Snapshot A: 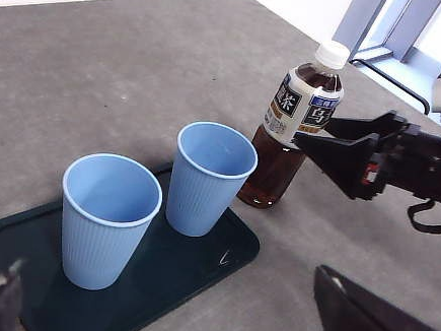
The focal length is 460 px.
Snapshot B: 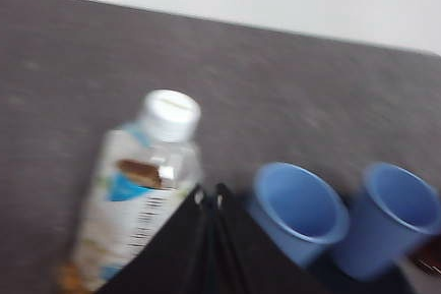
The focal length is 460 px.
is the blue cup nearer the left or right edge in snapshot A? Left.
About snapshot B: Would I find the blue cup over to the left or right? Right.
